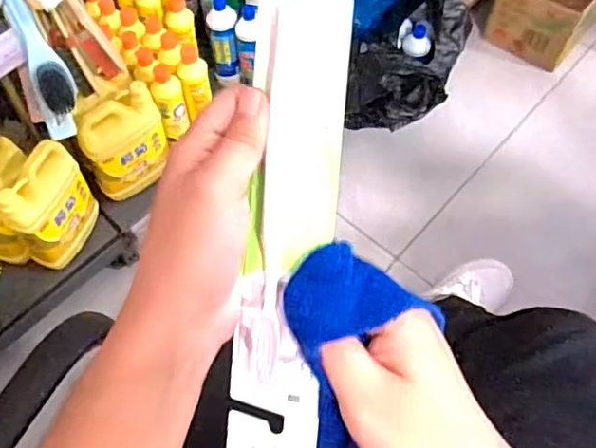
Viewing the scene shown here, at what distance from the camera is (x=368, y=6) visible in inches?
44.88

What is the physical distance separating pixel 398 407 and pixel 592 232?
1137 millimetres

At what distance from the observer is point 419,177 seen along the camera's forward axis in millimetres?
1263

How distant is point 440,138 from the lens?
129.1 centimetres

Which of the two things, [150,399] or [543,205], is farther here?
[543,205]

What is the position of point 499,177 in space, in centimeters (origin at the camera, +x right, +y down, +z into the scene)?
(42.5, -10.2, 129.6)

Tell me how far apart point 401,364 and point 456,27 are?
112.1 centimetres

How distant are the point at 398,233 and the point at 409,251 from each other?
0.135 feet

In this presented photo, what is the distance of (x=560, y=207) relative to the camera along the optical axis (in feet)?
4.191

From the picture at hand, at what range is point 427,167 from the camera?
50.10 inches

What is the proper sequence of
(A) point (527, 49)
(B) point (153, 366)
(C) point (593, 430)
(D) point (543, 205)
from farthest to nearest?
1. (A) point (527, 49)
2. (D) point (543, 205)
3. (C) point (593, 430)
4. (B) point (153, 366)

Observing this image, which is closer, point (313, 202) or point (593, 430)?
point (313, 202)

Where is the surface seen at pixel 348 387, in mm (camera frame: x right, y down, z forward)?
(22, 72, 271)

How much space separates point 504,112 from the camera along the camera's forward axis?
4.435 ft

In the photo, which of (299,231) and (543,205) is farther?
(543,205)

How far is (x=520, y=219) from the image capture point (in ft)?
4.145

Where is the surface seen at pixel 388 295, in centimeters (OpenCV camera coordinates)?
(4.2, 3.3, 28.6)

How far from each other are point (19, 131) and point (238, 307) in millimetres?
929

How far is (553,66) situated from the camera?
141.5 centimetres

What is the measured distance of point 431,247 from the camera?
3.953ft

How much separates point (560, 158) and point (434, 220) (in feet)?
1.114

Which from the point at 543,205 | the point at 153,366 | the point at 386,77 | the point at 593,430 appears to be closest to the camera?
the point at 153,366

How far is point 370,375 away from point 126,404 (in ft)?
0.360
